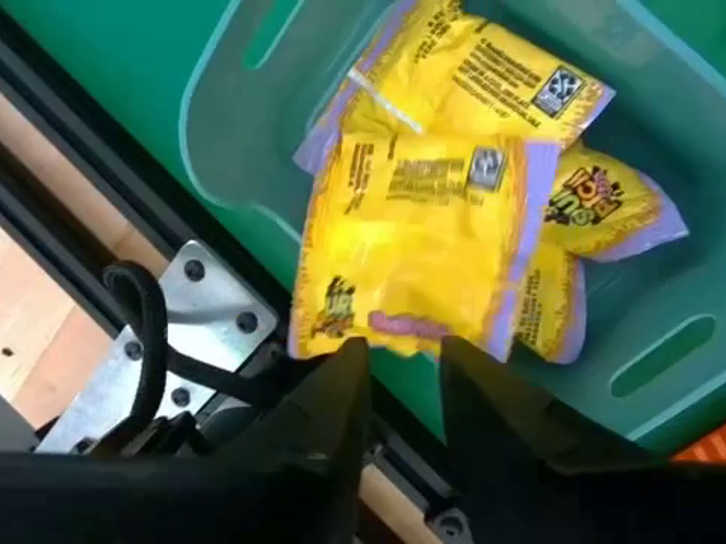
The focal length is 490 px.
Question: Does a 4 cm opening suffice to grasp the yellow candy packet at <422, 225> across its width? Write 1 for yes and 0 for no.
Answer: 0

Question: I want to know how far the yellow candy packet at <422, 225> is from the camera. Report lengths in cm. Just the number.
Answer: 14.8

